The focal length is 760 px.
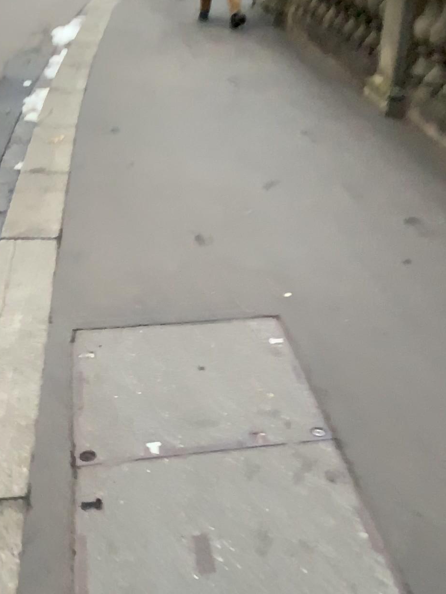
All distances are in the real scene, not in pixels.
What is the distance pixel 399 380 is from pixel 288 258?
3.00 feet

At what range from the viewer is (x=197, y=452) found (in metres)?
2.06

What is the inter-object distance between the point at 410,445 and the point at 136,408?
793 mm

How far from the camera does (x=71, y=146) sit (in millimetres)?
4267

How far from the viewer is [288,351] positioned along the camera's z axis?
2.52m

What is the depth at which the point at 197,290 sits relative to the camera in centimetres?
288

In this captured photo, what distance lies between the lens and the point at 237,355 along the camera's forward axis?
2494 mm

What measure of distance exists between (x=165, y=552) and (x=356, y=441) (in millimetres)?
654

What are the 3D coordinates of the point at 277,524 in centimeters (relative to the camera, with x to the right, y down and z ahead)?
(13, 56, 183)

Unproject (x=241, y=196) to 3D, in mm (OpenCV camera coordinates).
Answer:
(88, -482, 3691)

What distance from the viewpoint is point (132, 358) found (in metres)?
2.46

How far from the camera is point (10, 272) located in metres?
2.99

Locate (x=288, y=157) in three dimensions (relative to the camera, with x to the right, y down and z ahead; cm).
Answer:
(36, -77, 421)

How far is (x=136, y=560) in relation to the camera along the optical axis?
1726 mm

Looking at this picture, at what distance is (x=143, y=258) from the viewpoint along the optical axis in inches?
122

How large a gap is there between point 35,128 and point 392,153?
2.10 m

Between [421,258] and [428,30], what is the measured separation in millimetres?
2053
